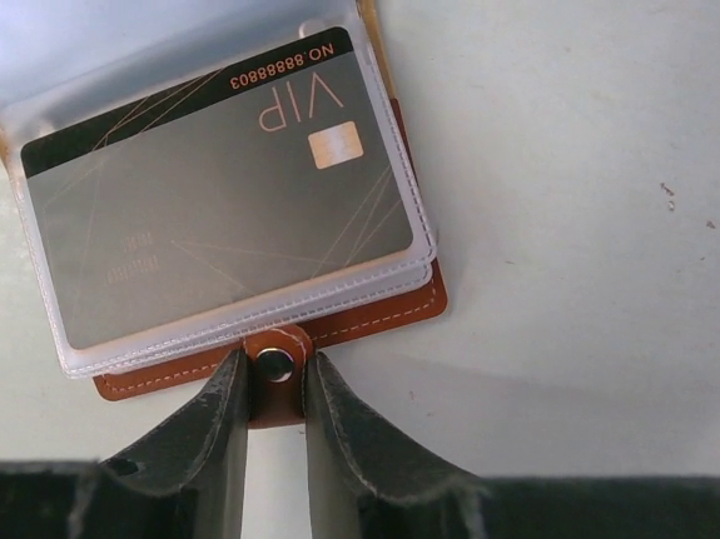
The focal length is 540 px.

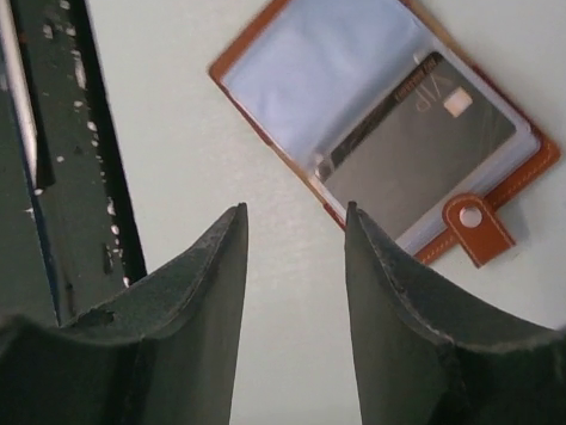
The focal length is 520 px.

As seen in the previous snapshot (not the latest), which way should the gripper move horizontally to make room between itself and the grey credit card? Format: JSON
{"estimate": "right"}
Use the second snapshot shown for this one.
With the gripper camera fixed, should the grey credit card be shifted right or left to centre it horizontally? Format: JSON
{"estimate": "left"}
